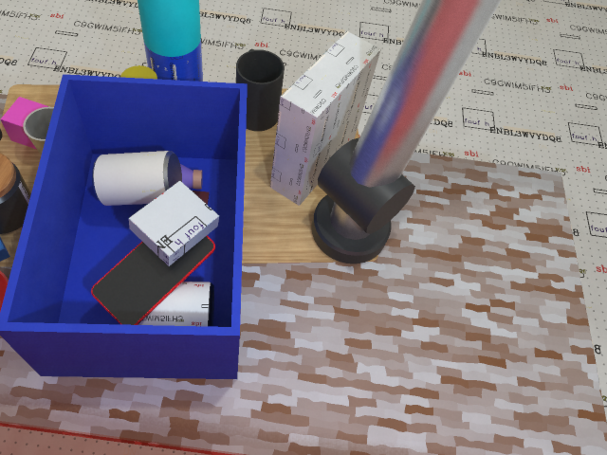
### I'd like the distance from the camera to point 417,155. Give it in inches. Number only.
39.5

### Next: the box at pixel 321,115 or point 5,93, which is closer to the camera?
box at pixel 321,115

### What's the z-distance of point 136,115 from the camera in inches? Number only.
33.3

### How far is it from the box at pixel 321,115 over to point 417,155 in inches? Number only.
12.3

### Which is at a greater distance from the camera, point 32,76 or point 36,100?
point 32,76

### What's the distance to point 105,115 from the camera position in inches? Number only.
33.2

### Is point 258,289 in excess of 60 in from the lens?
No.

